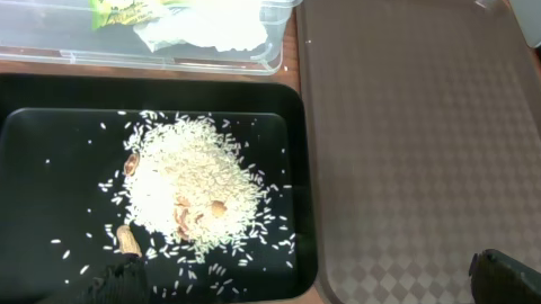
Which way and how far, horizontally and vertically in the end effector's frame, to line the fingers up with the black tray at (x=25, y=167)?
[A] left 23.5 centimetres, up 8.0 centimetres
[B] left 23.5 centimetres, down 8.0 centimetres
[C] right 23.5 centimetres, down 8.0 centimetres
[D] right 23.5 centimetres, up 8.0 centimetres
[B]
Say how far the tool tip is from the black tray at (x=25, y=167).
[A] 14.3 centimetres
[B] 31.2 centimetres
[B]
